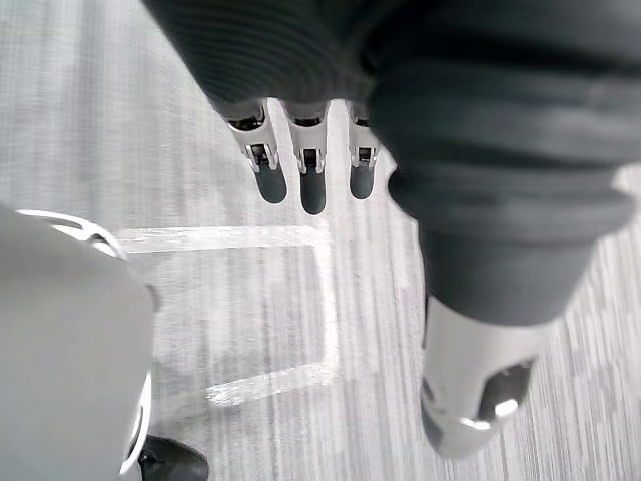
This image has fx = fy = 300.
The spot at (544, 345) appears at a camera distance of 85.0 centimetres.
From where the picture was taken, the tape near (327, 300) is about 58.8 centimetres away.
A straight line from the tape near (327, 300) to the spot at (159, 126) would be 41.3 centimetres long.
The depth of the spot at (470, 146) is 4.5 centimetres.
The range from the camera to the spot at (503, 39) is 3.8 centimetres.
